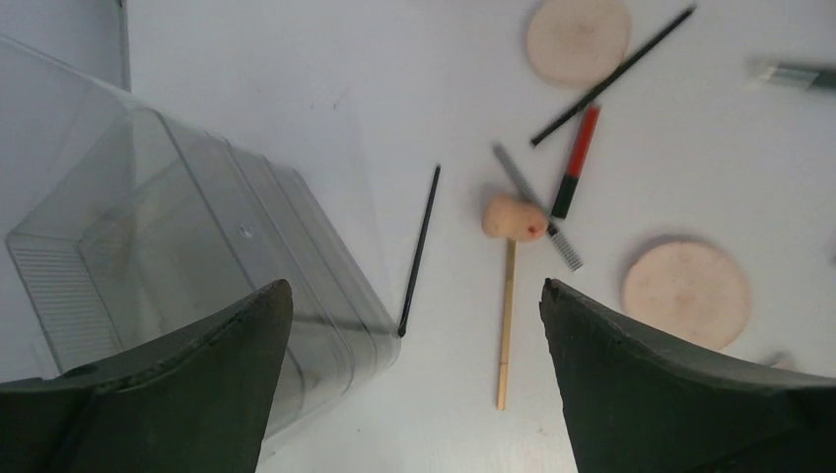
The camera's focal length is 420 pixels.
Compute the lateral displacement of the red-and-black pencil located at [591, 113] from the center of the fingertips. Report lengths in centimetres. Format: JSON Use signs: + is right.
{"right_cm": 15.1}
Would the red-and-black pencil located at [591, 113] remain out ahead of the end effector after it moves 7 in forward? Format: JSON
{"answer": true}
